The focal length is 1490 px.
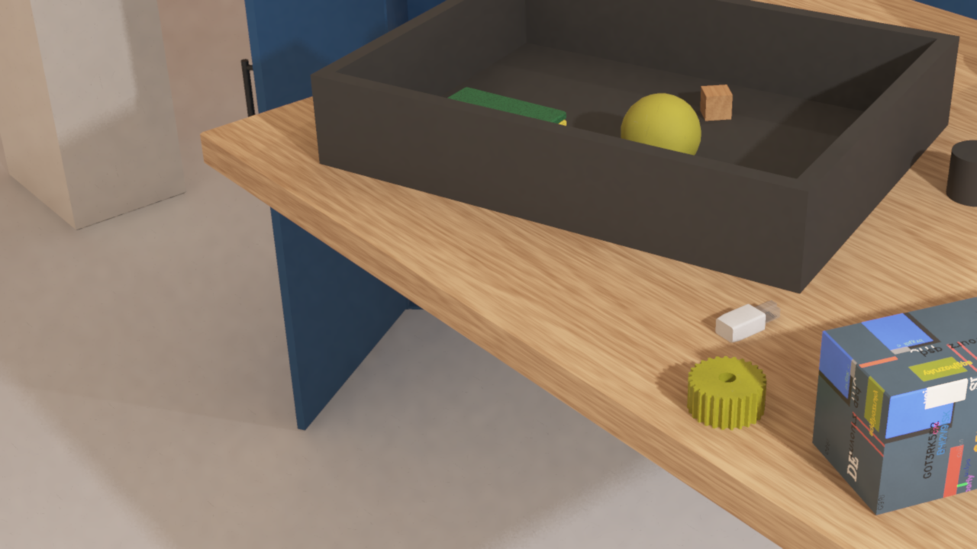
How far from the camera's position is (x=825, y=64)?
1205mm

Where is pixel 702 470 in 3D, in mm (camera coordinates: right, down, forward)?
(120, 110, 832)

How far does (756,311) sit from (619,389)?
11.1cm

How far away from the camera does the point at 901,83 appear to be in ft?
3.517

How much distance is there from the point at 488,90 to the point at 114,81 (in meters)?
1.819

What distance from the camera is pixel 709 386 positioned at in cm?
84.6

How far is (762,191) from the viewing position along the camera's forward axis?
3.118 ft

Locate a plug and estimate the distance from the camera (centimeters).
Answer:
[746, 321], 92.1 centimeters

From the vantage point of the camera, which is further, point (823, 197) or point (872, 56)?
point (872, 56)

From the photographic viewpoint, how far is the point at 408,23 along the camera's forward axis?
1.213m

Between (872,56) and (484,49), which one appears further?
(484,49)

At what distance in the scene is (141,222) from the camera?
3018 mm

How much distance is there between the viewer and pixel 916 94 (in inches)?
42.67

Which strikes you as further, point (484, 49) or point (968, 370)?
point (484, 49)

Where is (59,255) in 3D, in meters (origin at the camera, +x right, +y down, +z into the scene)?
(-0.839, -0.038, 2.911)

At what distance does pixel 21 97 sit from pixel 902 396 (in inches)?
100.24

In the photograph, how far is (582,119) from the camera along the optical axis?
121.1 cm

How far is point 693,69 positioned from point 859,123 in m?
0.280
